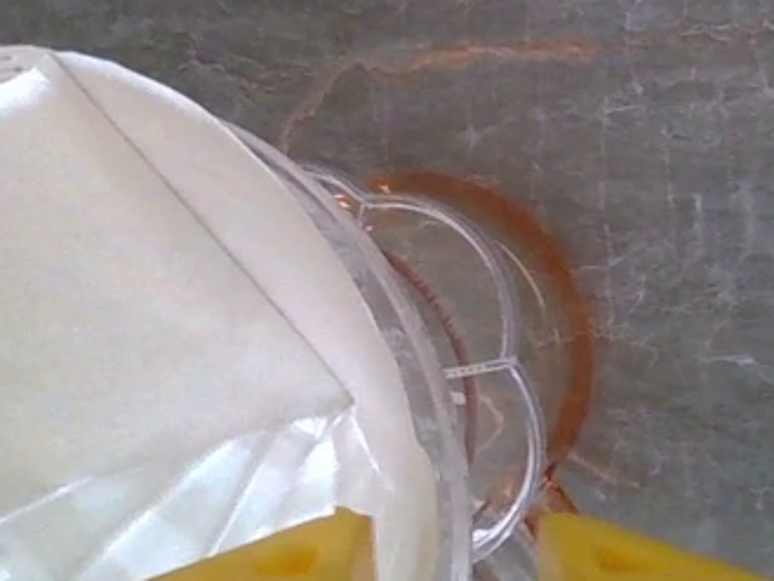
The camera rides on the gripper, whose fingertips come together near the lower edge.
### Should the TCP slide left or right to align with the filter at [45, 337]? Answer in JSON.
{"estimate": "left"}

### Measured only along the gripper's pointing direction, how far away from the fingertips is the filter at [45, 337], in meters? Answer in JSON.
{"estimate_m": 0.042}

